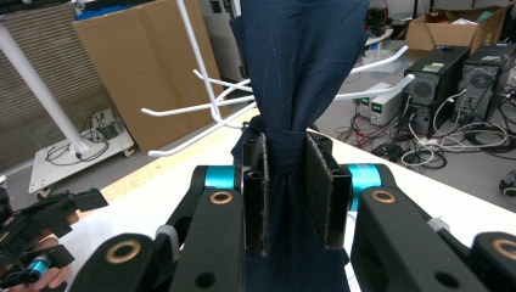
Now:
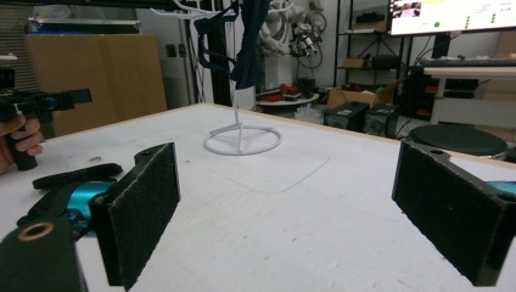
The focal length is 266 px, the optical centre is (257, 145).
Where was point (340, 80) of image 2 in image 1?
[422, 7]
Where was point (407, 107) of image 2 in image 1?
out of view
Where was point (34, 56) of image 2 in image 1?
[84, 44]
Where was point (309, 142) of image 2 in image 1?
hidden
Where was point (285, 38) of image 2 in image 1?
out of view
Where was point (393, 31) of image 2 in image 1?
out of view
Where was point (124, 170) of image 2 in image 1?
out of view
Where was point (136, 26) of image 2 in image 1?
out of view
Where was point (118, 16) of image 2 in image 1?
out of view
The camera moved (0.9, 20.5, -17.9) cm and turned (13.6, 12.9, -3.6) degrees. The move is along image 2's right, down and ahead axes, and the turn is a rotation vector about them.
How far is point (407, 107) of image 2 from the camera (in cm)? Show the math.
Same point in image 1: out of view, so can't triangulate
Depth ≈ 260.6 cm
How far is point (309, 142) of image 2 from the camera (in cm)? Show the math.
Same point in image 1: hidden, so can't triangulate
Depth ≈ 44.7 cm
